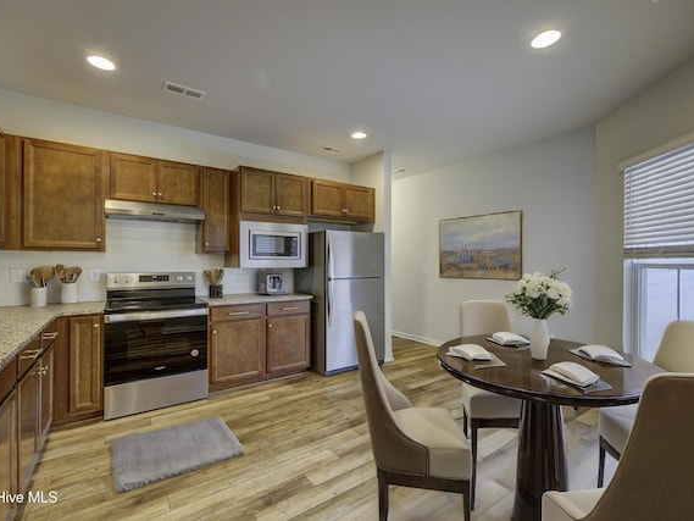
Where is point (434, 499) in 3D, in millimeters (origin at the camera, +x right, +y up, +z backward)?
(481, -1321, -1846)

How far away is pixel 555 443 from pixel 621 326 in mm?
1945

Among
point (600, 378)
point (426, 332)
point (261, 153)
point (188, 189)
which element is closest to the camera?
point (600, 378)

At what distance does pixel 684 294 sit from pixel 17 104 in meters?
5.50

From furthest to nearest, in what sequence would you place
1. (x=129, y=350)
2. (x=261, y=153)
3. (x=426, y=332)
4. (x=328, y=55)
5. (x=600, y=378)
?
(x=426, y=332), (x=261, y=153), (x=129, y=350), (x=328, y=55), (x=600, y=378)

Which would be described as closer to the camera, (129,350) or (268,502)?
(268,502)

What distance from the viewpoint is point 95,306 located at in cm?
269

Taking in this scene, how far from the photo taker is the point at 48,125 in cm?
285

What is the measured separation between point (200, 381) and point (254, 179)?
6.83 ft

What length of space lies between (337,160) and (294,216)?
1.33 meters

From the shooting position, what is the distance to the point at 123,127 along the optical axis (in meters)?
3.19

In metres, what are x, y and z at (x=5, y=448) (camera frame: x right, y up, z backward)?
(-1.46, -0.80, -1.36)

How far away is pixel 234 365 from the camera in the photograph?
3.28m

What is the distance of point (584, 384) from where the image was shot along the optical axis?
1372mm

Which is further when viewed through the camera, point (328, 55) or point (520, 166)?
point (520, 166)

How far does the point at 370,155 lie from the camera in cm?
446

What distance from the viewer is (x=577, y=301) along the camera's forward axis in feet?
11.9

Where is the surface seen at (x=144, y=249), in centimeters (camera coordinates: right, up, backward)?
(-205, 11, -327)

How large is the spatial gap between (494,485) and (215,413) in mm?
2169

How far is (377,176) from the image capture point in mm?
4390

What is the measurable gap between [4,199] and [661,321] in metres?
5.22

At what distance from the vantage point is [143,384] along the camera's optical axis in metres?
2.77

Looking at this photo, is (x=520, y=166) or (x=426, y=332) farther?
(x=426, y=332)
